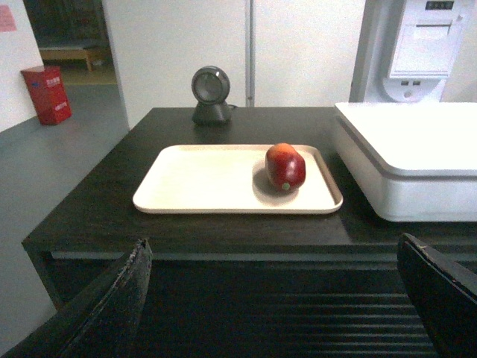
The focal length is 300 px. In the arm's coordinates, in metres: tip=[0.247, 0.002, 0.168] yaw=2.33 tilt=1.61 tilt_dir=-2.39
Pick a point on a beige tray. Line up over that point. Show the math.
Beige tray: pixel (191, 179)
Where the gripper would land: below the image
Offset right in the image ≈ -0.096 m
Offset up in the image ≈ 0.372 m
Image right, in the arm's axes = (cos(yaw), sin(yaw)) = (cos(2.33), sin(2.33)) = (-0.688, 0.725)
Image up, in the arm's axes = (-sin(yaw), cos(yaw)) = (-0.725, -0.688)
Move = offset right × image right + offset up × image up = -0.096 × (-0.688, 0.725) + 0.372 × (-0.725, -0.688) = (-0.204, -0.326) m
Target = tip + move = (0.247, 0.002) + (-0.204, -0.326) = (0.043, -0.324) m
Distance to move = √((-0.204)² + (-0.326)²) = 0.385 m
Lined up already (within 0.02 m)? 0.385 ≥ 0.02, so no
